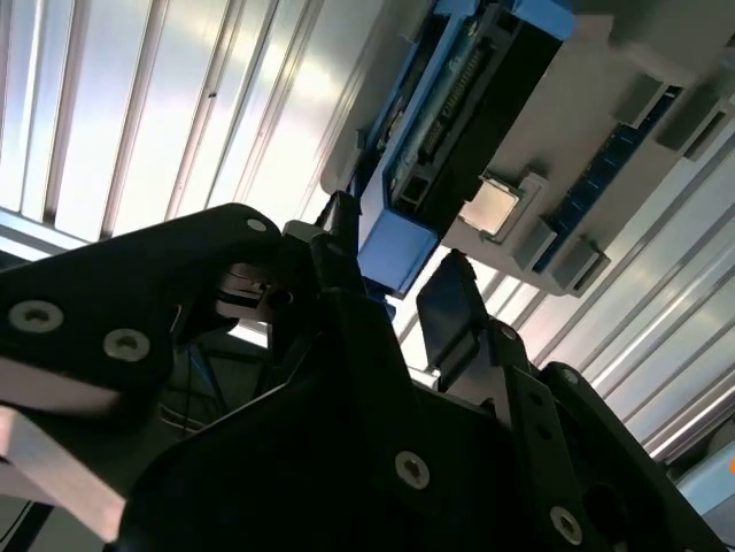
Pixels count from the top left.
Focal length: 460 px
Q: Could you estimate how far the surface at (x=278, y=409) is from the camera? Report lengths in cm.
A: 7.5
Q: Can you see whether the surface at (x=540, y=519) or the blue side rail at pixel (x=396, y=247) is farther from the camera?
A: blue side rail at pixel (x=396, y=247)
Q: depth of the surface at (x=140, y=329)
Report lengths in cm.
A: 7.1
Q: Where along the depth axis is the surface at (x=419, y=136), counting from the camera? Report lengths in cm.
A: 15.2
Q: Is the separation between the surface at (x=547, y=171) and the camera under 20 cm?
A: No
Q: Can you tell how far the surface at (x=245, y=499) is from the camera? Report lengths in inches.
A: 2.4
